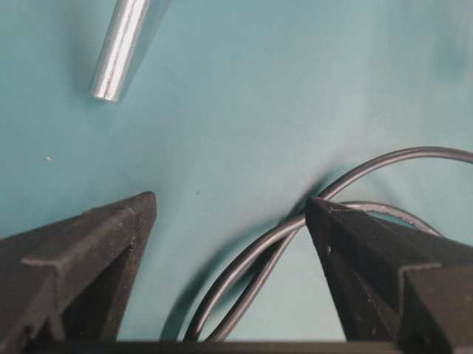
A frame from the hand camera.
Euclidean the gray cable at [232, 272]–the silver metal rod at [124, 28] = 0.10 metres
